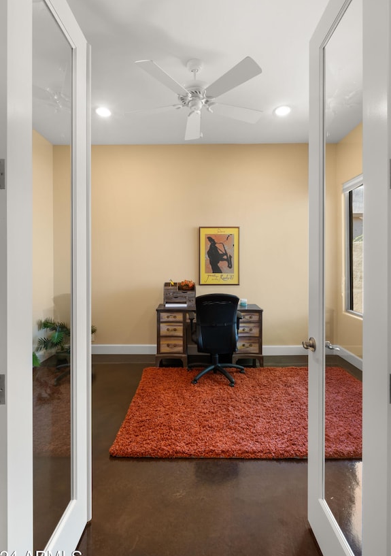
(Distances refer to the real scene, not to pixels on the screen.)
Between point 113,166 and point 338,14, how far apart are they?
12.8 ft

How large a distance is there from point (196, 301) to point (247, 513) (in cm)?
196

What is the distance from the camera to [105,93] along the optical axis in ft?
10.3

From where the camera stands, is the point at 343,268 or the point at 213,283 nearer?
the point at 343,268

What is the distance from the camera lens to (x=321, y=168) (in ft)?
4.67

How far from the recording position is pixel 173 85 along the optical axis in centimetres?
245

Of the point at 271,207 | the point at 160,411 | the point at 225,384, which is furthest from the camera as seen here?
the point at 271,207

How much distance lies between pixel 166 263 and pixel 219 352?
1726mm

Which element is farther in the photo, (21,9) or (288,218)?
(288,218)

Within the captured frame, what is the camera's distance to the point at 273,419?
2664mm

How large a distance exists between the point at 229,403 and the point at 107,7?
3.13 m

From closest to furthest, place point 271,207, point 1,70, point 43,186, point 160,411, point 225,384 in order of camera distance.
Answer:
point 1,70
point 43,186
point 160,411
point 225,384
point 271,207

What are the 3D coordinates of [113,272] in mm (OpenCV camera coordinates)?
(-1173, -80, 4712)

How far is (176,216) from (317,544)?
389cm

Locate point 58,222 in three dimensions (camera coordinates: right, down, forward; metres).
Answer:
(-0.54, -0.22, 1.30)

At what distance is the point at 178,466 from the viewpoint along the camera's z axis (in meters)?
2.10

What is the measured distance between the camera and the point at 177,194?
4673 millimetres

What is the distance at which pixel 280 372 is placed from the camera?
3.86 meters

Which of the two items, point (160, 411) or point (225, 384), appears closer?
point (160, 411)

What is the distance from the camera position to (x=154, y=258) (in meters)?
4.70

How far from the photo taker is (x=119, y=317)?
472 cm

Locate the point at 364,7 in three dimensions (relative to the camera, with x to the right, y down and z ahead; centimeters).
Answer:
(52, -83, 100)

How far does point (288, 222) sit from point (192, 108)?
2.29 metres
